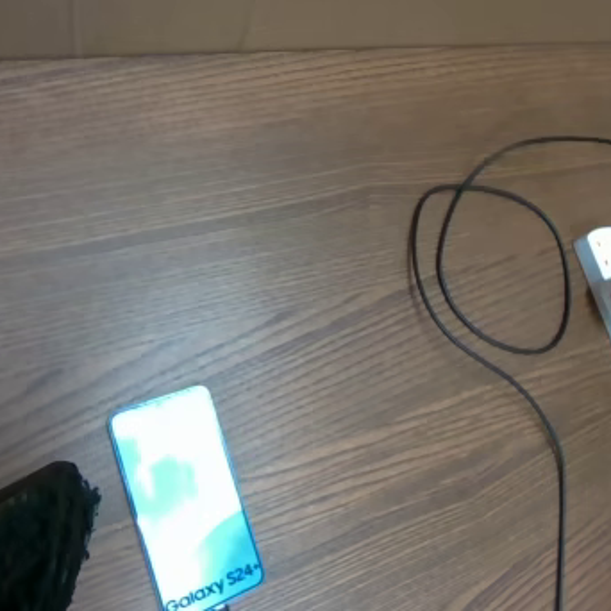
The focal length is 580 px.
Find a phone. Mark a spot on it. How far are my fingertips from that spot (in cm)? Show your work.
Where the fingertips would meet: pixel (366, 495), depth ~ 9.5 cm
Phone: pixel (197, 538), depth ~ 43.2 cm
Ahead = object depth - fingertip depth = 43.2 - 9.5 = 33.7 cm
Right of the fingertips ~ -13.0 cm
Down from the fingertips ~ 15.2 cm
Distance = sqrt(ahead**2 + right**2 + down**2) = sqrt(33.7**2 + (-13.0)**2 + 15.2**2) = 39.2 cm
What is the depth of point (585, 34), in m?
0.767
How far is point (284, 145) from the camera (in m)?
0.557
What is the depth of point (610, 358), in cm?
66.4
